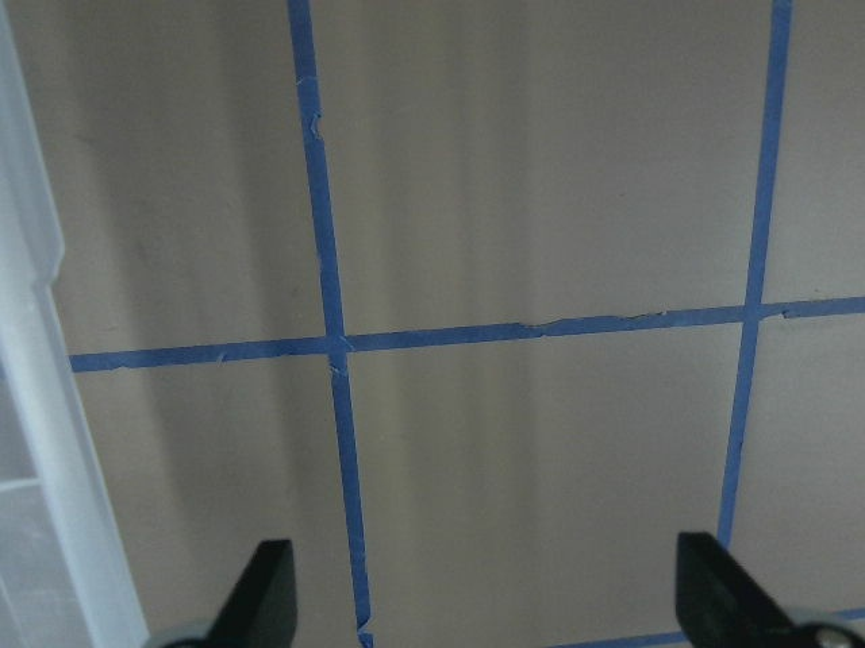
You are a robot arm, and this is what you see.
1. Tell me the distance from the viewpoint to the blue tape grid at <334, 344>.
about 0.35 meters
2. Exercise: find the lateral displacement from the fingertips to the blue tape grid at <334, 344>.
left: 0.07 meters
